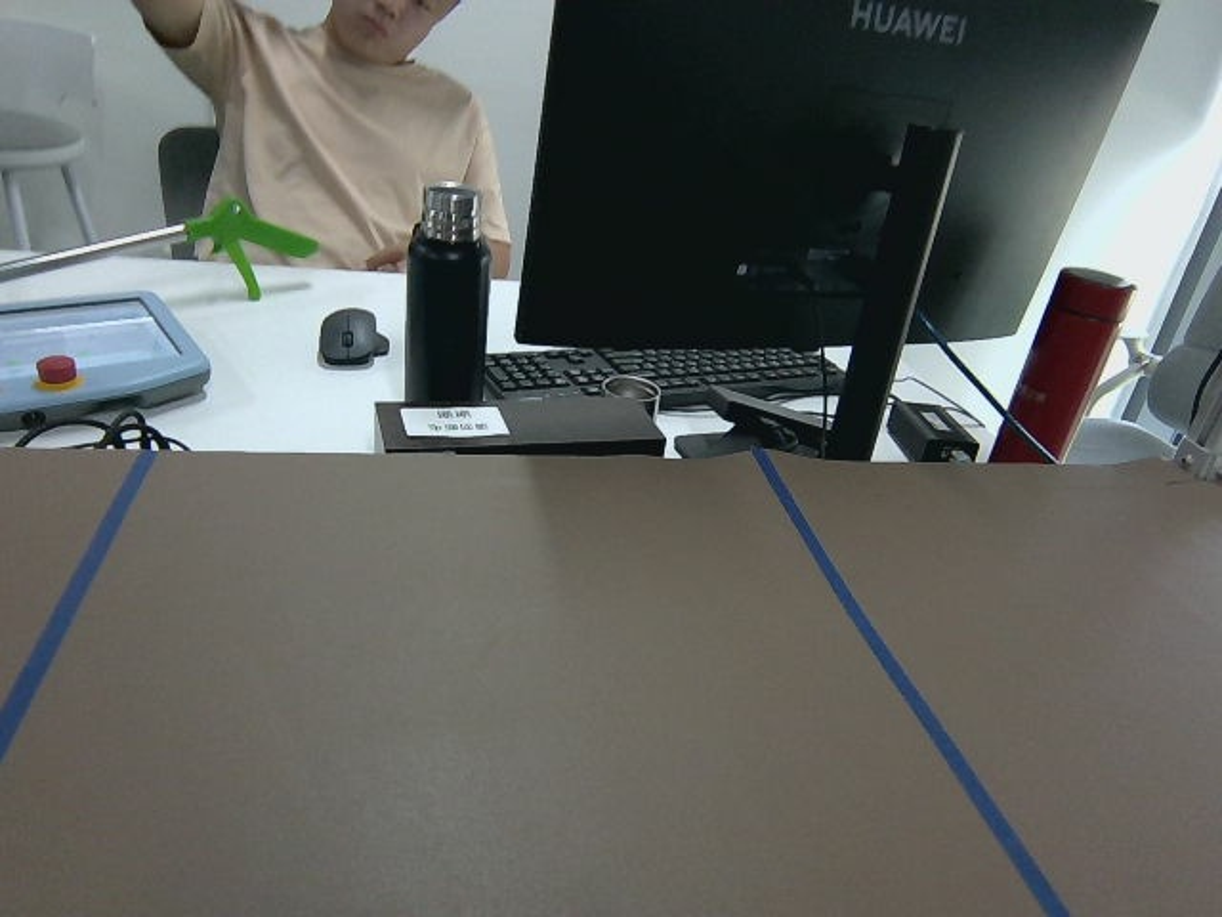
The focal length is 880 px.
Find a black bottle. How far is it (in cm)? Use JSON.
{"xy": [447, 253], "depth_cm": 71.2}
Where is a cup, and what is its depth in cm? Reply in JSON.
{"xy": [621, 383], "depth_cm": 86.1}
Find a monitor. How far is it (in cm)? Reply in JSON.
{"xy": [722, 134], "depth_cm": 63.7}
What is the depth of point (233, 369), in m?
0.881
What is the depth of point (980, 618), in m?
0.505
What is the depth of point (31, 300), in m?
0.877
